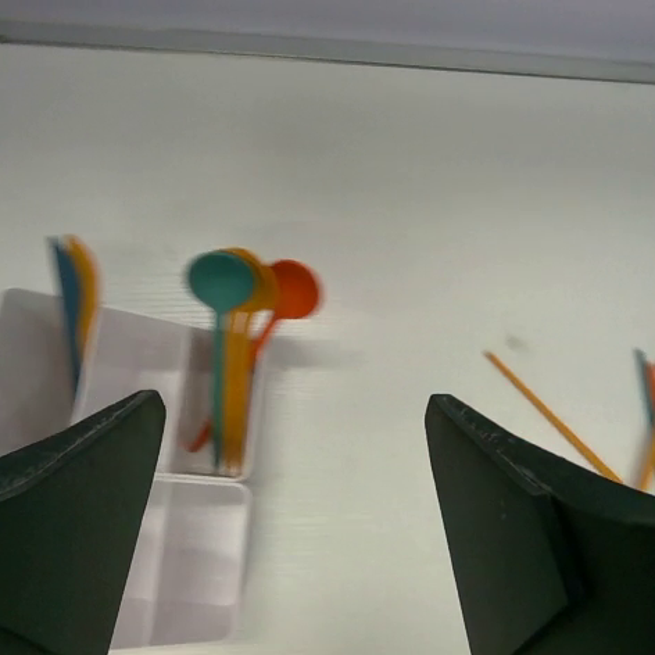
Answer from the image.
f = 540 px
**how far in front of the tool tip is the box located at (197, 553), along the approach
[inches]**
1.9

**The box located at (197, 553), relative to the gripper: left side or right side?**
left

